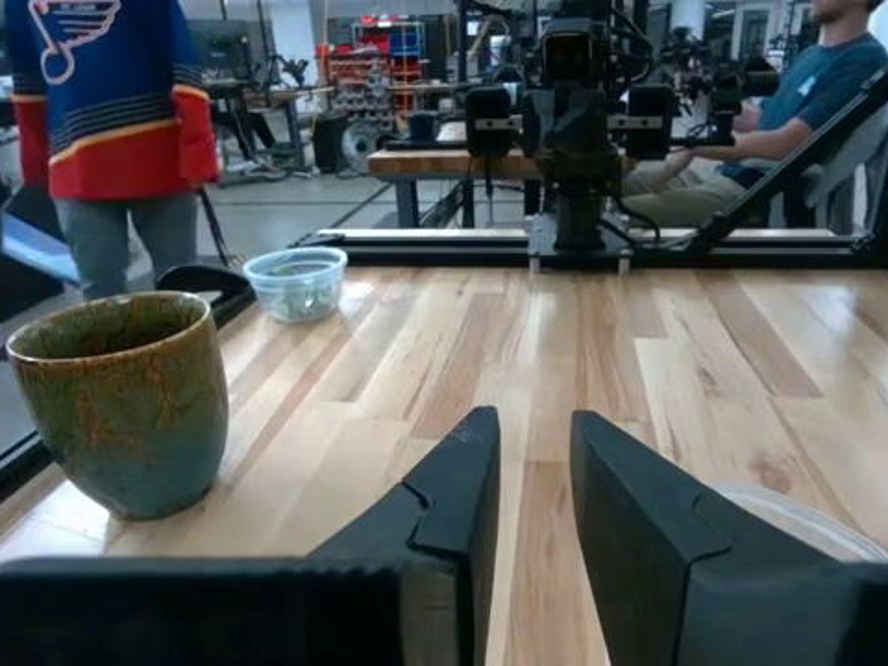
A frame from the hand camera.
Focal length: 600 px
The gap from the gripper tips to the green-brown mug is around 26.1 centimetres.
